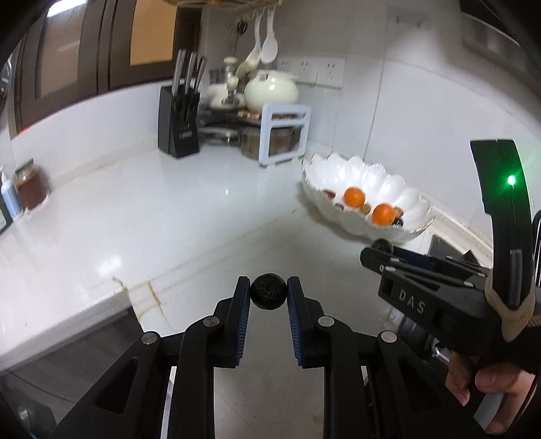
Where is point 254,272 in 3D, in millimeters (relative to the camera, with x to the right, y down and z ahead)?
(-18, 57, 267)

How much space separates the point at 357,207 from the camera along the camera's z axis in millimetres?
389

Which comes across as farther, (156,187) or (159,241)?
(156,187)

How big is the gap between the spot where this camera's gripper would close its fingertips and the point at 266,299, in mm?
19

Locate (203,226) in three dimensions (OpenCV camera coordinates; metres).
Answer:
(-0.106, -0.005, 0.331)

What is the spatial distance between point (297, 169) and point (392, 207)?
11.21 inches

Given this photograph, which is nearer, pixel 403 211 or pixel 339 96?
pixel 403 211

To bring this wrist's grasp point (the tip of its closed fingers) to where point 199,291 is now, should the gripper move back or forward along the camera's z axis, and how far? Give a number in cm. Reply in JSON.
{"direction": "forward", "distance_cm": 10.4}

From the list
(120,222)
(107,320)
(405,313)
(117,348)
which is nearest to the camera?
(405,313)

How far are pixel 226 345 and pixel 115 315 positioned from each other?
0.877ft

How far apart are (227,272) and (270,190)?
234mm

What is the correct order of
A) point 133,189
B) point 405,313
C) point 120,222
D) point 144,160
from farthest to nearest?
point 144,160
point 133,189
point 120,222
point 405,313

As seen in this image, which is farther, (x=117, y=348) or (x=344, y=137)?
(x=344, y=137)

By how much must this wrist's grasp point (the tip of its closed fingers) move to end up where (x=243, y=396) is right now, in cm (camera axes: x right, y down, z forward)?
(-2.3, 12.0, 1.5)

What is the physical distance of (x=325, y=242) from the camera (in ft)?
1.061

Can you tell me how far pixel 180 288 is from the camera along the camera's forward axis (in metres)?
0.235

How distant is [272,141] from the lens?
51.9 centimetres

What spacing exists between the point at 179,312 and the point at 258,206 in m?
0.242

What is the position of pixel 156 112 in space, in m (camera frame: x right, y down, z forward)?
(-0.402, -0.418, 0.583)

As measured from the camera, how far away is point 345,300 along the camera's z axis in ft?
0.786

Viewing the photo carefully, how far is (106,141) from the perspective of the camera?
0.500 metres

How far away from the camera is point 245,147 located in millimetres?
568

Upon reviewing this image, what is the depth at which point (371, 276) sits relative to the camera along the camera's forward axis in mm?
272

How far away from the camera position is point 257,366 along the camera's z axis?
17.2 cm

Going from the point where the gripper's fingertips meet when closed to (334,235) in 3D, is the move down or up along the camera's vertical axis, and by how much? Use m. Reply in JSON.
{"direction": "up", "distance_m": 0.024}

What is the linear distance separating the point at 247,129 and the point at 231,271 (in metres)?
0.413

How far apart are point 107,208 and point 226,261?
31.3cm
